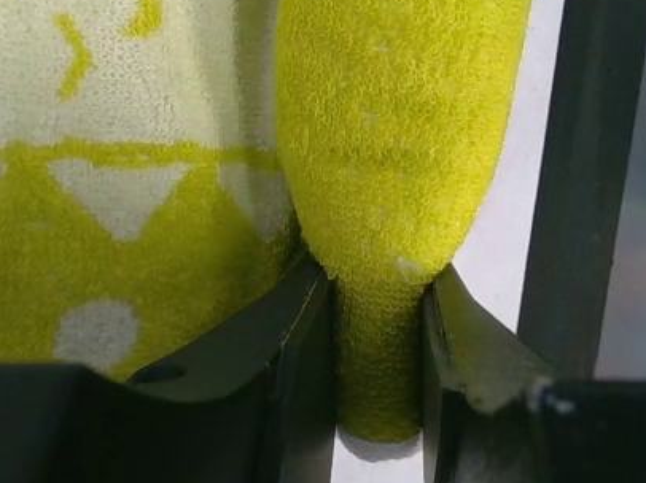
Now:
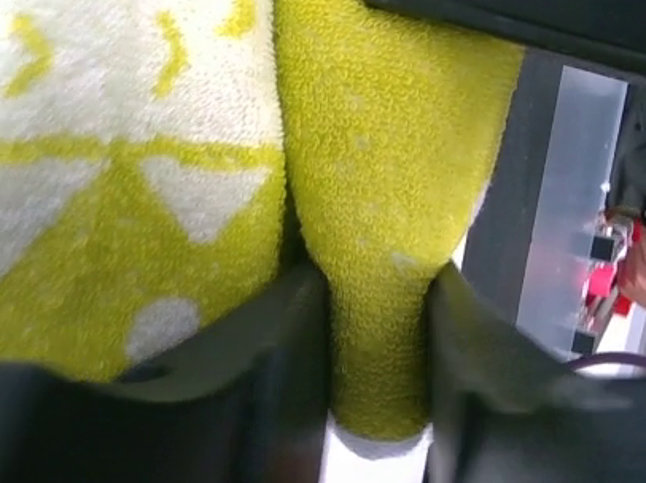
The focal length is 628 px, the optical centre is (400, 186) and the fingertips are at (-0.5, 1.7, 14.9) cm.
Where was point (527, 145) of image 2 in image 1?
[597, 170]
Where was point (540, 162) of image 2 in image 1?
[618, 183]
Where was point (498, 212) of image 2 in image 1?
[566, 236]
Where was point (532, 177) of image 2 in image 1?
[609, 199]
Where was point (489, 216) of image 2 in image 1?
[554, 240]
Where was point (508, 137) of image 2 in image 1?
[569, 163]
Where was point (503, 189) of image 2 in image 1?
[571, 217]
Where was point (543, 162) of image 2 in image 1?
[622, 182]
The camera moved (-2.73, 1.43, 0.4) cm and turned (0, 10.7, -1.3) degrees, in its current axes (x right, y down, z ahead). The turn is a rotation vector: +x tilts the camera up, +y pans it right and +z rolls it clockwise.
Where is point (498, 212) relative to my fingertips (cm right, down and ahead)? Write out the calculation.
Same point in image 1: (566, 236)
Lens distortion: small
Without the rotation = (566, 236) rotated by (0, -10.7, 1.3) degrees = (444, 237)
Parallax in x = 444 - 498 = -54 px
Pixels from centre = 444 - 400 = 44 px
Depth = (focal length * move right - pixels from centre * move ahead) / parallax = (628 * (-2.73) - 44 * 0.4) / (-54) = (-1714.44 - 17.6) / (-54) = -1732.04 / (-54) = 32.1 cm
Right of the camera = (x - centre x) * depth / focal length = (498 - 400) * 32.1 / 628 = 5.0 cm
Down from the camera = (y - centre y) * depth / focal length = (212 - 186) * 32.1 / 628 = 1.3 cm
From the fingertips = (right, down, depth) - fingertips = (5.0, 1.3, 32.1) - (-0.5, 1.7, 14.9) = (5.5, -0.4, 17.2) cm
Between the fingers? no
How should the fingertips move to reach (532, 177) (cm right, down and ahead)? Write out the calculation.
Same point in image 1: (609, 199)
Lens distortion: small
Without the rotation = (609, 199) rotated by (0, -10.7, 1.3) degrees = (485, 202)
Parallax in x = 485 - 532 = -47 px
Pixels from centre = 485 - 400 = 85 px
Depth = (focal length * move right - pixels from centre * move ahead) / parallax = (628 * (-2.73) - 85 * 0.4) / (-47) = (-1714.44 - 34) / (-47) = -1748.44 / (-47) = 37.2 cm
Right of the camera = (x - centre x) * depth / focal length = (532 - 400) * 37.2 / 628 = 7.8 cm
Down from the camera = (y - centre y) * depth / focal length = (177 - 186) * 37.2 / 628 = -0.5 cm
From the fingertips = (right, down, depth) - fingertips = (7.8, -0.5, 37.2) - (-0.5, 1.7, 14.9) = (8.3, -2.2, 22.3) cm
Between the fingers? no
